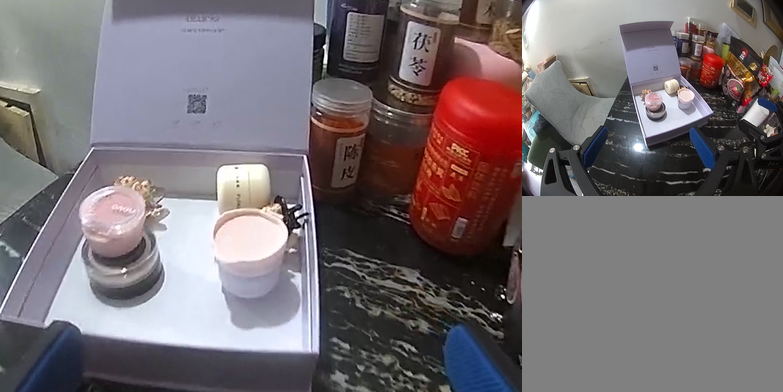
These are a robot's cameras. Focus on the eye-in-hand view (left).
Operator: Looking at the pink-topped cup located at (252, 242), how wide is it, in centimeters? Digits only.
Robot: 5.3
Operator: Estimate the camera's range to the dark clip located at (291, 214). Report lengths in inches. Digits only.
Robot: 14.5
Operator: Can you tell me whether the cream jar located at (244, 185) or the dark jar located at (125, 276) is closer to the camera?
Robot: dark jar
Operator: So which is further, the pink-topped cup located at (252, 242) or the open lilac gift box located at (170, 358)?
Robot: pink-topped cup
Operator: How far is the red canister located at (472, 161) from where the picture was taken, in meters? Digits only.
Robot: 0.331
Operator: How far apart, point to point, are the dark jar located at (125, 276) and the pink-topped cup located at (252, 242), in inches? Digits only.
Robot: 4.2
